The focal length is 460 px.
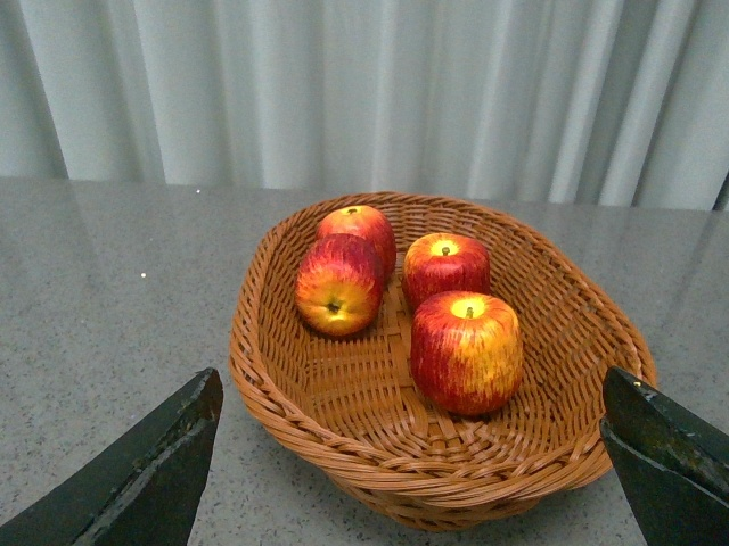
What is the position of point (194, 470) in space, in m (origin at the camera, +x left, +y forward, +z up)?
(0.032, 0.085, -0.036)

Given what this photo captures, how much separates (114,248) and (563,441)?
46.6cm

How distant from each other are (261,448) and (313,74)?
0.525 meters

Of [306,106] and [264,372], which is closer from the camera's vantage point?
[264,372]

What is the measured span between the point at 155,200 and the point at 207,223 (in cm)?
12.4

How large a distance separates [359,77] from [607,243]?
1.271 feet

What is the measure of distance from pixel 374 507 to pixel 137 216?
0.494 meters

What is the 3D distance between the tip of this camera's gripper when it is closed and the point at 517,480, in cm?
10.4

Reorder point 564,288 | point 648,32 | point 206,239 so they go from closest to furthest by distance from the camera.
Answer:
point 564,288
point 206,239
point 648,32

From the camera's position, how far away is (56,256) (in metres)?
0.471

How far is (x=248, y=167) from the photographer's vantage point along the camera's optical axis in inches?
27.61

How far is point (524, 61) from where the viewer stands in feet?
1.938

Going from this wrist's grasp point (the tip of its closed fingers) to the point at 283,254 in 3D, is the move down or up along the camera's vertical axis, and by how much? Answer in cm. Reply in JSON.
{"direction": "up", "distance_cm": 4.2}

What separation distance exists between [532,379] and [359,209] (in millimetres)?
191

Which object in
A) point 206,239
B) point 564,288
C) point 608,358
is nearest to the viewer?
point 608,358

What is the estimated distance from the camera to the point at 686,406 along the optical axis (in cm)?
30.7

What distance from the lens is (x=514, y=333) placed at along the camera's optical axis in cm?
24.9

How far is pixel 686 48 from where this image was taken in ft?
1.922

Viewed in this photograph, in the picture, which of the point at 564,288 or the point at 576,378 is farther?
the point at 564,288

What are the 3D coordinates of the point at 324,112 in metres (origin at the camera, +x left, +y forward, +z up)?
(0.058, 0.658, 0.244)

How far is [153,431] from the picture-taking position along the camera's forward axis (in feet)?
0.250

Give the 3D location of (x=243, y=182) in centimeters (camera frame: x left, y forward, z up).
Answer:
(19.2, 72.2, 15.5)

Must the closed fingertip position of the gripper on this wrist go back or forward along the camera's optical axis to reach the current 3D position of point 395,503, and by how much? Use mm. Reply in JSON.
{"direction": "forward", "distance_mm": 93}

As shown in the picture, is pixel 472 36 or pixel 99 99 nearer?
pixel 472 36

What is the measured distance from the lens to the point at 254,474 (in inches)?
9.84

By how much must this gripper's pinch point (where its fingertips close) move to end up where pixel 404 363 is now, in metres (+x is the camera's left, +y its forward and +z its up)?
(-0.020, 0.222, -0.038)

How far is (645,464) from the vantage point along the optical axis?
0.084m
